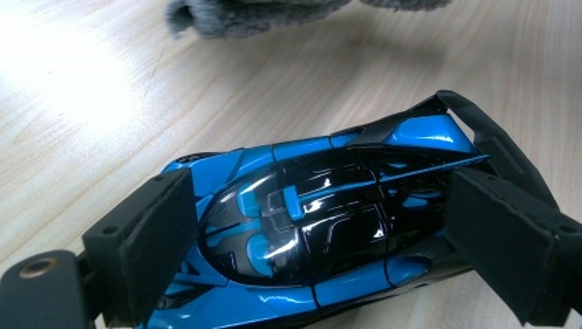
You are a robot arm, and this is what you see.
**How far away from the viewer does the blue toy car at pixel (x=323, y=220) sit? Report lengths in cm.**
9.3 centimeters.

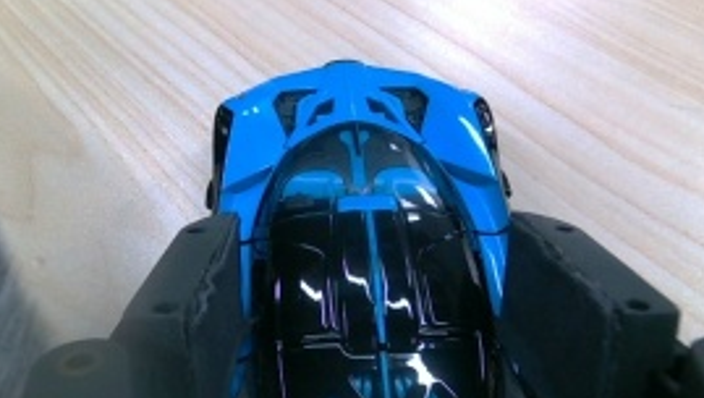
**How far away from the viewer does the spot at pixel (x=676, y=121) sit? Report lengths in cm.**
17.1 centimeters.

